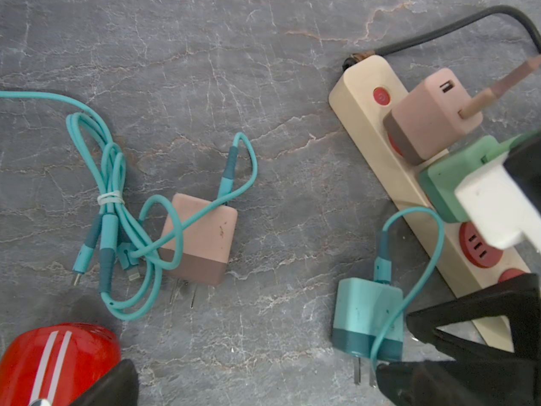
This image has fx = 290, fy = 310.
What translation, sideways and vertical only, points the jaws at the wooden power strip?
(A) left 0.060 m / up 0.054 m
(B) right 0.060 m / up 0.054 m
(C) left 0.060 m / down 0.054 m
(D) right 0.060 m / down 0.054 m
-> (B)
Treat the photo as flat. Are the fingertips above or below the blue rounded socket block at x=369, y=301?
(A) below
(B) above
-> (A)
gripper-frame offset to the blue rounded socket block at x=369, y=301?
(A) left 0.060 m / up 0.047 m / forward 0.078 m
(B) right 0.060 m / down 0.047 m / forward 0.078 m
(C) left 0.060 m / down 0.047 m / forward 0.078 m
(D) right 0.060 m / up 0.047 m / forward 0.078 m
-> (B)
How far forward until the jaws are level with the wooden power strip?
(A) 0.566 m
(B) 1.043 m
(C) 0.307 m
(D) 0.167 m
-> (D)
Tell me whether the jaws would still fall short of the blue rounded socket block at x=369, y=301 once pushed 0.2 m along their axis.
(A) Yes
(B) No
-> (B)
